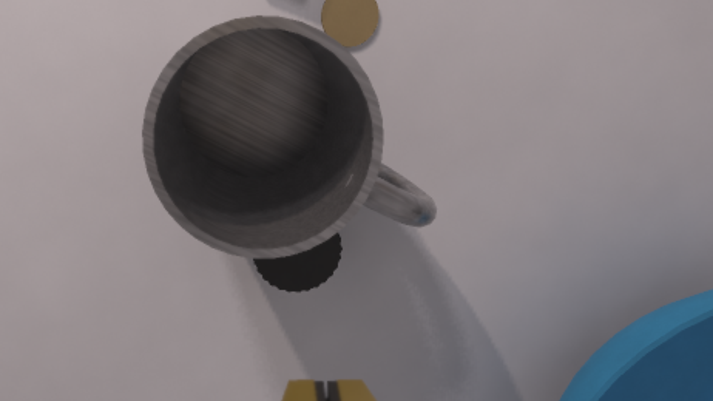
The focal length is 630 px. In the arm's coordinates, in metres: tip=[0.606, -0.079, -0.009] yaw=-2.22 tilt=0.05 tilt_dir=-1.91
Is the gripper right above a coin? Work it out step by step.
Coin: pixel (349, 19)
Spot straight below the gripper: (290, 253)
Gap right in the image ≈ 0.031 m
Gap up in the image ≈ 0.065 m
Image right, in the arm's axes = (cos(yaw), sin(yaw)) = (cos(-2.22), sin(-2.22)) = (-0.605, -0.797)
Image up, in the arm's axes = (-sin(yaw), cos(yaw)) = (0.797, -0.605)
Move = gap right × image right + gap up × image up = 0.031 × (-0.605, -0.797) + 0.065 × (0.797, -0.605) = (0.033, -0.064) m
Target = tip + move = (0.606, -0.079) + (0.033, -0.064) = (0.639, -0.143) m
Distance to move = √(0.033² + (-0.064)²) = 0.072 m
Lined up (within 0.02 m)? 0.072 ≥ 0.02, so no
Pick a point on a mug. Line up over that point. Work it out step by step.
Mug: pixel (270, 141)
Spot straight below the gripper: (290, 253)
Gap right in the image ≈ 0.000 m
Gap up in the image ≈ 0.017 m
Image right, in the arm's axes = (cos(yaw), sin(yaw)) = (cos(-2.22), sin(-2.22)) = (-0.605, -0.797)
Image up, in the arm's axes = (-sin(yaw), cos(yaw)) = (0.797, -0.605)
Move = gap right × image right + gap up × image up = 0.000 × (-0.605, -0.797) + 0.017 × (0.797, -0.605) = (0.014, -0.010) m
Target = tip + move = (0.606, -0.079) + (0.014, -0.010) = (0.620, -0.089) m
Distance to move = √(0.014² + (-0.010)²) = 0.017 m
Lined up before moving (within 0.02 m)? 0.017 < 0.02, so yes
